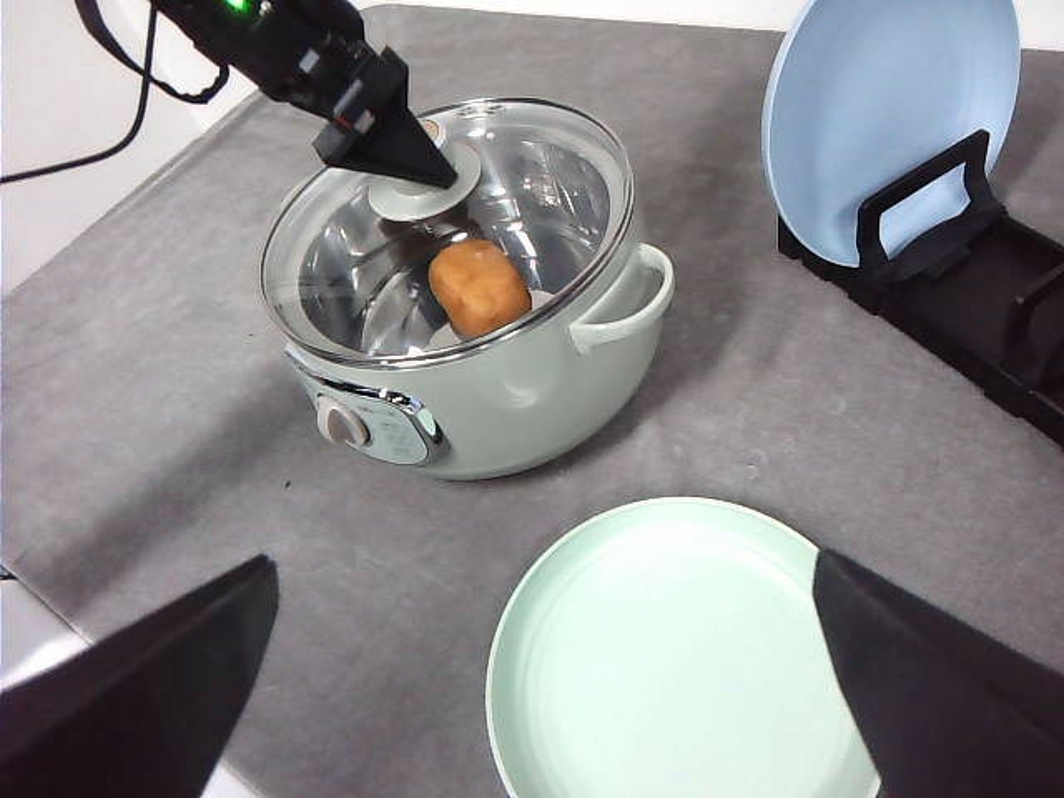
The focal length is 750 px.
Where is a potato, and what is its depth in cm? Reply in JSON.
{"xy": [479, 286], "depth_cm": 47.9}
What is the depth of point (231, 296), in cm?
70.1
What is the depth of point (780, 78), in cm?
44.4
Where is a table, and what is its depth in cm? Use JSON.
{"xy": [198, 431], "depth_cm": 60.2}
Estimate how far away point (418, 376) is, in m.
0.402
